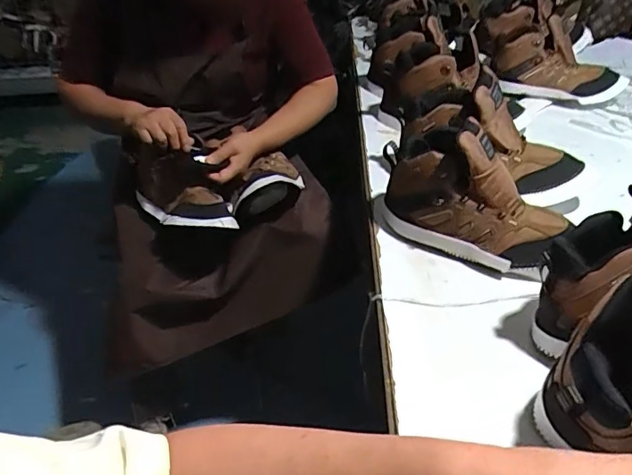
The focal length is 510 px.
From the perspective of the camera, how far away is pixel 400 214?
2.253ft

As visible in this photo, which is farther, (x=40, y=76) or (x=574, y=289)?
(x=40, y=76)

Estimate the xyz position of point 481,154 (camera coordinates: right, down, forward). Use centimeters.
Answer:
(19.6, -9.8, 59.9)

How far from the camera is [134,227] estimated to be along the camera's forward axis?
97.8 centimetres

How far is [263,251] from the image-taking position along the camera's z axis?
986mm

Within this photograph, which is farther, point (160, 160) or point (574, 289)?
point (160, 160)

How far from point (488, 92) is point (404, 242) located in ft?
0.783

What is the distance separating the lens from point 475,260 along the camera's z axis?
644 mm

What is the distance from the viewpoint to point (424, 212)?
0.658m

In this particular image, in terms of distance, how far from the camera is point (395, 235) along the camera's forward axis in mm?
704

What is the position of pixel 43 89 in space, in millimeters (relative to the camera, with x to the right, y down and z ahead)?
(-1316, -713, 2444)

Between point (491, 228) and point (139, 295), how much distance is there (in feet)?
2.062

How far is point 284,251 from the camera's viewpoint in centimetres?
99.0

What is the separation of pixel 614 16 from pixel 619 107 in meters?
0.509

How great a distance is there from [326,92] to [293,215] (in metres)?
0.266

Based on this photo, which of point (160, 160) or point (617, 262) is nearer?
point (617, 262)

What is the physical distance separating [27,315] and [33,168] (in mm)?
980

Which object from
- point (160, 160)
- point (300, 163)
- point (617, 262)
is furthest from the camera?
point (300, 163)

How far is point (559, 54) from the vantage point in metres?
1.099

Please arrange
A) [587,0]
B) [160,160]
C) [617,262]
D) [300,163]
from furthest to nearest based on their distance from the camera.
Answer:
1. [587,0]
2. [300,163]
3. [160,160]
4. [617,262]

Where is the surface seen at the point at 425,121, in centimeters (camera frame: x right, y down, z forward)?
(16.4, -17.3, 76.0)

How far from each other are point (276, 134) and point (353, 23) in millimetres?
725

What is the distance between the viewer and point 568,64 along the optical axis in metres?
1.111
